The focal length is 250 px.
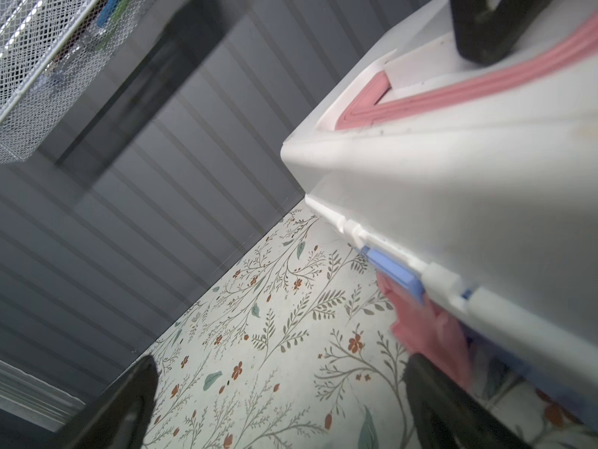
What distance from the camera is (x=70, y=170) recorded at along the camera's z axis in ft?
1.353

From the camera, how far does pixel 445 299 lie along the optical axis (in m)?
0.088

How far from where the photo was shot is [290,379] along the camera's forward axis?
8.32 inches

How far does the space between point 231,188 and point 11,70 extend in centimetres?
30.8

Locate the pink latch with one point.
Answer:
(427, 334)

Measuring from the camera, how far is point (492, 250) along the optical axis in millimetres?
67

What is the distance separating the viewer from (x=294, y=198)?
51.6cm

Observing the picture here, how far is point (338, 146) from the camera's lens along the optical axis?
0.115 m

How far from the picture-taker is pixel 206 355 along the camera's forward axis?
1.074 feet

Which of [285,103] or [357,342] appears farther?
[285,103]

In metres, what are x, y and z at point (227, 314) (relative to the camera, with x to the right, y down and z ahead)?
(-0.107, 0.124, 0.364)

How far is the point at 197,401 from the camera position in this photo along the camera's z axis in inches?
10.84

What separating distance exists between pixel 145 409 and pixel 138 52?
47.8 cm

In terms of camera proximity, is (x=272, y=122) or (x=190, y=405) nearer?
(x=190, y=405)

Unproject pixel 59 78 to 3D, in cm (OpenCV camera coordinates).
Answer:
(-30.1, -17.1, 29.4)

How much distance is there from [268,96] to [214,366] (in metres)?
0.402

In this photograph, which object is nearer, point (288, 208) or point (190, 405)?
point (190, 405)

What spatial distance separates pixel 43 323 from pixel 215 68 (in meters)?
0.594
